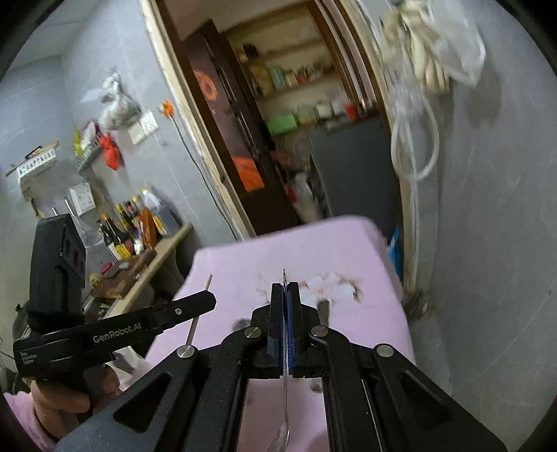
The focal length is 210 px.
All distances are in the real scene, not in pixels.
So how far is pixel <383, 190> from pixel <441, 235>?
467 mm.
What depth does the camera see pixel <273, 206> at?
1697 mm.
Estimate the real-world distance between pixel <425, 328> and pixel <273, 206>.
1368 mm.
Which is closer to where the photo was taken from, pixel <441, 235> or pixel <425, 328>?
Pixel <441, 235>.
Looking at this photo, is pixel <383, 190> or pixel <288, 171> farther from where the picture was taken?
Pixel <288, 171>.
